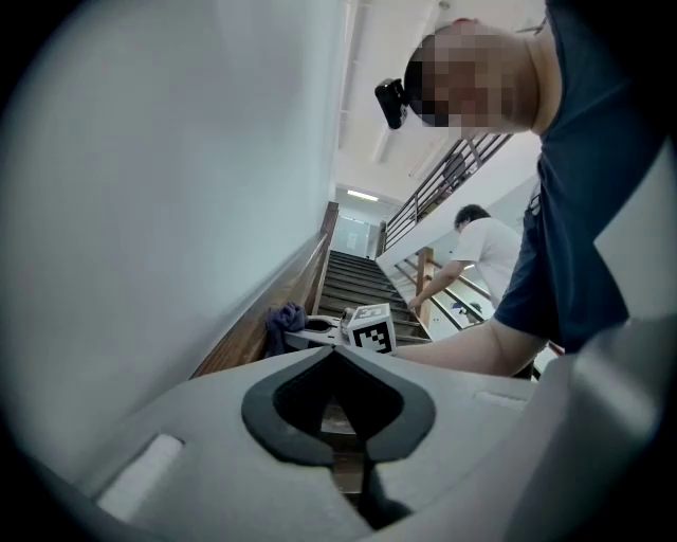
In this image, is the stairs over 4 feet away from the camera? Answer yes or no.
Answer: yes
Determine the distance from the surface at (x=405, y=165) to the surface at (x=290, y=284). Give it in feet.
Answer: 18.1
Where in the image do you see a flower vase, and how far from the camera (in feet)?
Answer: flower vase not visible
